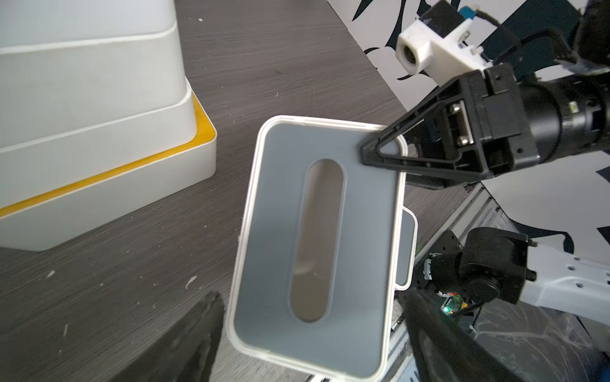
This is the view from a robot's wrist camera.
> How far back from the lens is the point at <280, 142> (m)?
Close to 0.177 m.
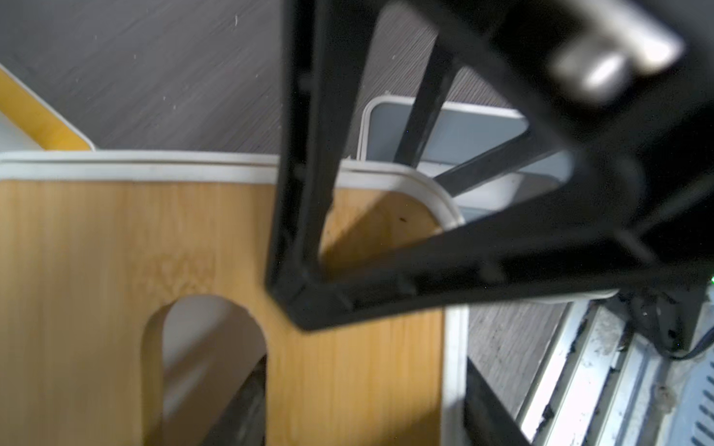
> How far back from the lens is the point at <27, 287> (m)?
Close to 0.071 m.
